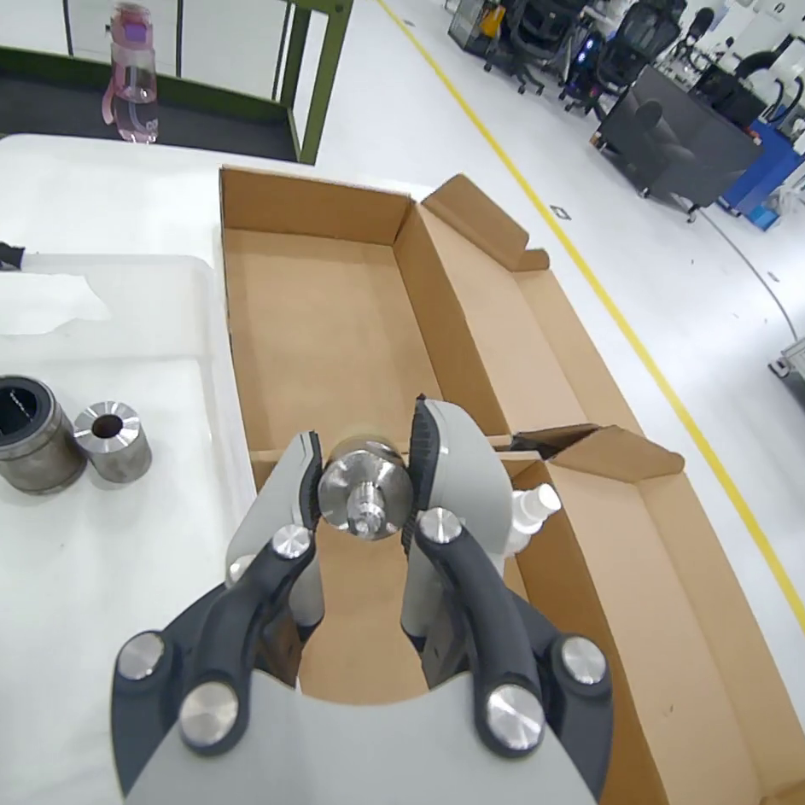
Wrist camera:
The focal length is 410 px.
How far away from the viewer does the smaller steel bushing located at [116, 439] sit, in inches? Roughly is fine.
Somewhere near 10 in.
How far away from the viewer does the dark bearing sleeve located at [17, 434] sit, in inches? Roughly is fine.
Somewhere near 9 in.
